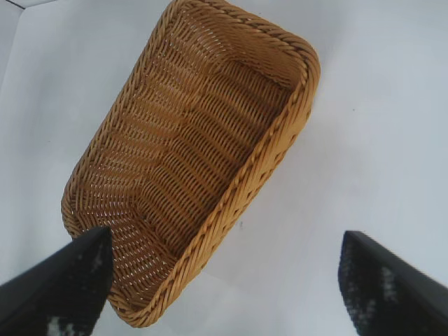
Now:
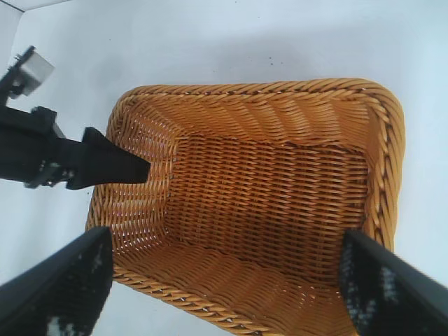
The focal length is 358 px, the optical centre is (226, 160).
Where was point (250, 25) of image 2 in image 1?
hidden
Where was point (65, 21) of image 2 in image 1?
[65, 17]
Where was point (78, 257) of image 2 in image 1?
on the gripper
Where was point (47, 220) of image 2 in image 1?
[47, 216]
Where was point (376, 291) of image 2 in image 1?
on the gripper
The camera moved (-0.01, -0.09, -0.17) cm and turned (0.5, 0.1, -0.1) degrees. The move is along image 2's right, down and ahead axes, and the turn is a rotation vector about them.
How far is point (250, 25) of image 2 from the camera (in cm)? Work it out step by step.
Same point in image 1: hidden, so can't triangulate
Depth ≈ 40.8 cm
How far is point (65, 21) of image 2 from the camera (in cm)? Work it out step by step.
Same point in image 1: (65, 17)
Lens distortion: small
With the camera's turn undone = (65, 17) rotated by (-0.5, -0.1, 0.1) degrees = (65, 20)
Parallax in y = 20 - 21 = -1 px, too small to triangulate
Depth ≈ 60.9 cm
